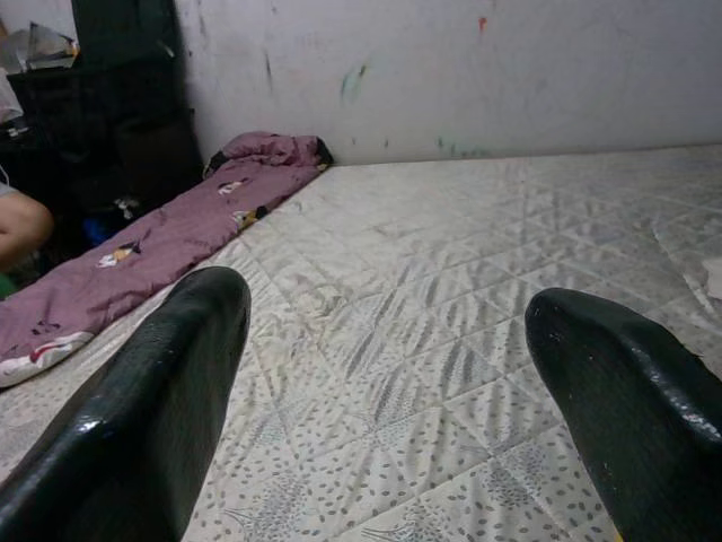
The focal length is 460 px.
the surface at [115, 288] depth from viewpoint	40.4 in
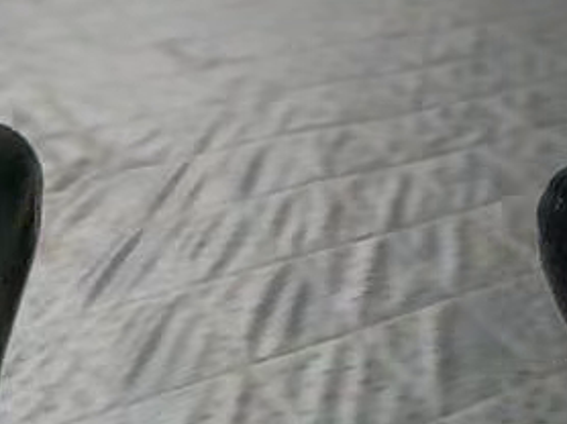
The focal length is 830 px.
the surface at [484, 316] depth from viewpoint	28.1 in
